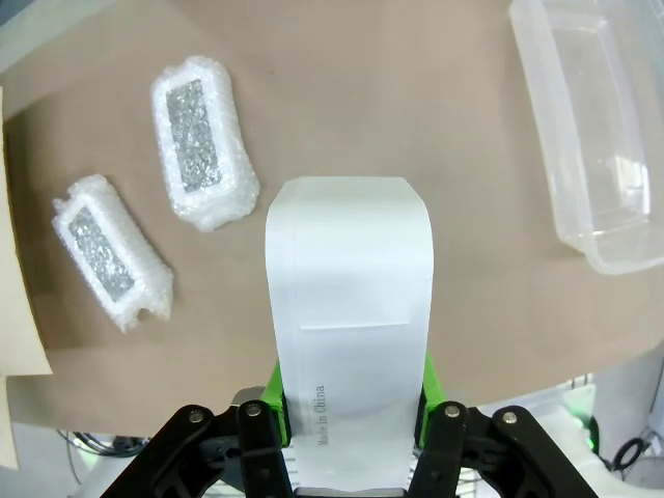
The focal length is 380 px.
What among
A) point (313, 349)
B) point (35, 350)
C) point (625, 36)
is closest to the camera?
point (313, 349)

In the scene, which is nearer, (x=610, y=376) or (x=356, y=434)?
(x=356, y=434)

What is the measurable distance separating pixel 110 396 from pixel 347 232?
19.66 inches

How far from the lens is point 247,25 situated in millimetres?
354

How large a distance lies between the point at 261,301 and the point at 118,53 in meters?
0.351

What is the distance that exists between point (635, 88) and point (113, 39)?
0.670 meters

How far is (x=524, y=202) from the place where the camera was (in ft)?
1.253

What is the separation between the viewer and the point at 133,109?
0.369 meters

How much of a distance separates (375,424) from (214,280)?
0.324 m

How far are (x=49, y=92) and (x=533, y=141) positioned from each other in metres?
0.612

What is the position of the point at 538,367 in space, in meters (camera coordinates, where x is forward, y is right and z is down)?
(0.410, 0.250, 0.137)

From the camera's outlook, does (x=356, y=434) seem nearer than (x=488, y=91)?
Yes

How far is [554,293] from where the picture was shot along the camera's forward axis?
1.300 feet

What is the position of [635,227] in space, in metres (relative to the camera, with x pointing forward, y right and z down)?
(0.366, 0.372, -0.037)

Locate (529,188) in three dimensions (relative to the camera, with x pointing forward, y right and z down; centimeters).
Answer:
(37.9, 21.4, -7.7)

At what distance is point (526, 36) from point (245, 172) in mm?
329

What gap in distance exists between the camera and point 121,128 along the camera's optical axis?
0.372 meters

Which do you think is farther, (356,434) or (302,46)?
(302,46)

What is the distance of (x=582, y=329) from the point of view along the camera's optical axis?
40.2cm

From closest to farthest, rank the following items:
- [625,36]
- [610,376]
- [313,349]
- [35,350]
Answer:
[313,349] → [35,350] → [625,36] → [610,376]

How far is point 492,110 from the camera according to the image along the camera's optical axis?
0.367 metres

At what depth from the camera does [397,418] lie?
112 millimetres

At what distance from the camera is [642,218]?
0.368 metres
